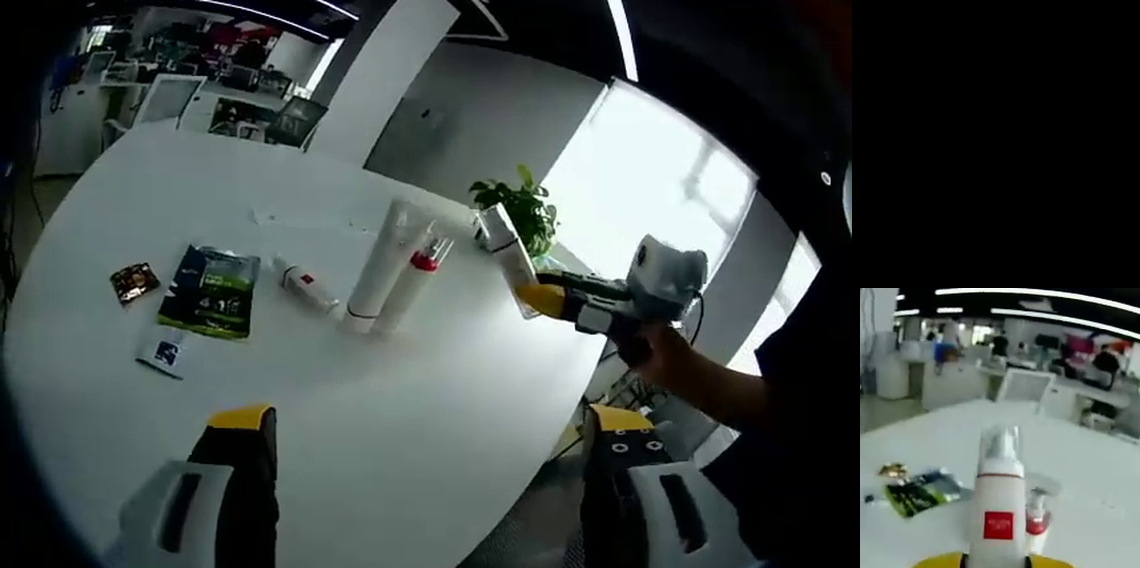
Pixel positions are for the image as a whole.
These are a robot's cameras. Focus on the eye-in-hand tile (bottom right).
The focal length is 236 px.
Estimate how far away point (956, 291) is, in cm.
407.1
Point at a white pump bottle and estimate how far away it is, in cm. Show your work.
Location: (998, 525)
Opposite edges: (971, 526), (1025, 528)
Size in pixels = √((1025 - 971)² + (528 - 526)²) = 54 px
True size ≈ 2.6 cm
Distance from the camera = focal length × true size / size in pixels = 236 × 2.6 / 54 = 11.4 cm
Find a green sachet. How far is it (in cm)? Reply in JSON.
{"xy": [919, 490], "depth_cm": 44.7}
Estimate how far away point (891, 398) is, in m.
3.512
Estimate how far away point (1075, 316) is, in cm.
380.9
